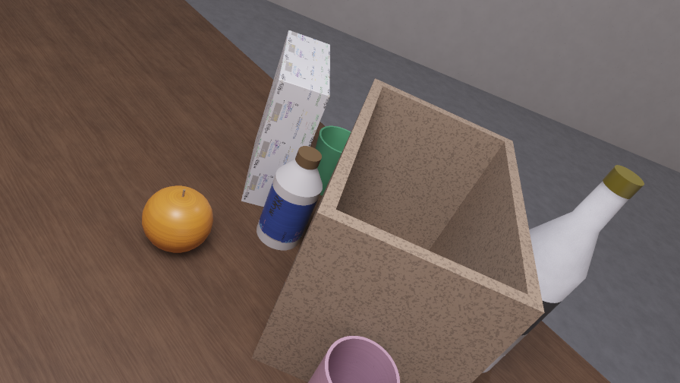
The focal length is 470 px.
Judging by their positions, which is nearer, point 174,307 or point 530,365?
point 174,307

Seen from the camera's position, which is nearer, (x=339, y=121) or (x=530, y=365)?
(x=530, y=365)

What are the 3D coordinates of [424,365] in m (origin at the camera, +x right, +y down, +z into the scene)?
(0.080, 0.165, 0.445)

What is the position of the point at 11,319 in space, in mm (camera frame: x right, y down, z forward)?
(-311, 121, 443)

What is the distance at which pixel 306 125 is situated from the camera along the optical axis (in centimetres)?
59.7

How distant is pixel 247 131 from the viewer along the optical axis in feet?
2.66

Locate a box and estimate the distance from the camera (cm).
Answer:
(289, 112), 58.5 cm

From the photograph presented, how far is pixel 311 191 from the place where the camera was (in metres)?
0.58

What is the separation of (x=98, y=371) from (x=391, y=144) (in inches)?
16.96

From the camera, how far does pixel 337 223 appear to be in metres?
0.37

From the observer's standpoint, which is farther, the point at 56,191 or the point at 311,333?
the point at 56,191

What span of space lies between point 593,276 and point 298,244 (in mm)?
1876

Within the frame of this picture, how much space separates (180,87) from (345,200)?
1.233 feet

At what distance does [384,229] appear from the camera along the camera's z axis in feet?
2.40

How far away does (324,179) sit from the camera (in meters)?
0.73

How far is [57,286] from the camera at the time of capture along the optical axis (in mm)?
483

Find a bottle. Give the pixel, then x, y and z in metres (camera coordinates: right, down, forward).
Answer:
[291,200], at (-0.060, 0.012, 0.577)

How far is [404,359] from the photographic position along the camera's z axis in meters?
0.45

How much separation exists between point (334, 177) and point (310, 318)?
137 mm
